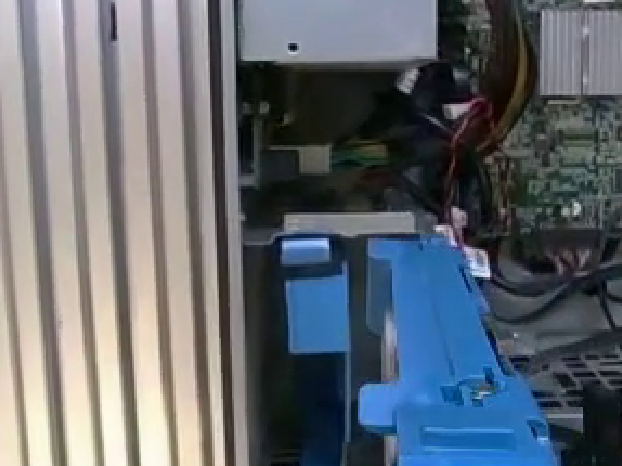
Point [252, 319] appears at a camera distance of thirty-one centimetres.
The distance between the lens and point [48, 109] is forty-six centimetres.
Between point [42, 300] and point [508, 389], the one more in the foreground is point [508, 389].
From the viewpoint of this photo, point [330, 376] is thirty-five centimetres away.
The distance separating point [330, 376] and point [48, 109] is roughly twenty-two centimetres.
